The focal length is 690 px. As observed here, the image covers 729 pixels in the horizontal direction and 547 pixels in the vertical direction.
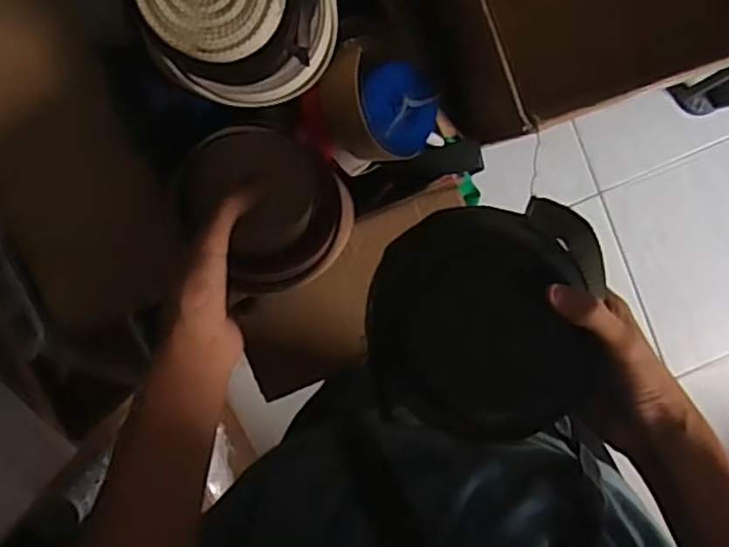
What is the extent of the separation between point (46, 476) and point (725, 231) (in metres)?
1.277

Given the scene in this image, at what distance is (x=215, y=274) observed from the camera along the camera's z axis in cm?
42.8

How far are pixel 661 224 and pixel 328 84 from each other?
3.234 feet

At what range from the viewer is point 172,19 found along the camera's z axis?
0.376 m

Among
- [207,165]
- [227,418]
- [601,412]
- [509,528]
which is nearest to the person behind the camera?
[509,528]

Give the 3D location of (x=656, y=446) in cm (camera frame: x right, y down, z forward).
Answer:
(17.2, 10.2, 39.7)

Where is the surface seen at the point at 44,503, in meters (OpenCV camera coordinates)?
(-0.193, 0.139, 0.420)

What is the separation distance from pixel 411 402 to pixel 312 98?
251mm

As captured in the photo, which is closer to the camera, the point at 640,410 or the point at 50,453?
the point at 640,410

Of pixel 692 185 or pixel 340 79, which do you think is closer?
pixel 340 79

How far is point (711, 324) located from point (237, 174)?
1.165 m

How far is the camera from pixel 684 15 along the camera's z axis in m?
0.750

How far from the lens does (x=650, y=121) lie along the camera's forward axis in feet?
4.089

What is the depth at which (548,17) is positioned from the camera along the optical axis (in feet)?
2.722

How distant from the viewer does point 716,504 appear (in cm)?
37.0

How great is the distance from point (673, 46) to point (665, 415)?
0.542m

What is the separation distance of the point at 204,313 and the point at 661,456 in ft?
0.931

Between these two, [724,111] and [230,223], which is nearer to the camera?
[230,223]

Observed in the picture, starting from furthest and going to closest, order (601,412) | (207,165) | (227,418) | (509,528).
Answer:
(227,418), (207,165), (601,412), (509,528)

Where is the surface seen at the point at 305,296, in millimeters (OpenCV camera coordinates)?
(-48, 19, 560)

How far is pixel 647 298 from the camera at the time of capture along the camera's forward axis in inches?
52.16

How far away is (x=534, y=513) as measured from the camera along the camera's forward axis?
376mm

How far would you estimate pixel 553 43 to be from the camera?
0.841 metres
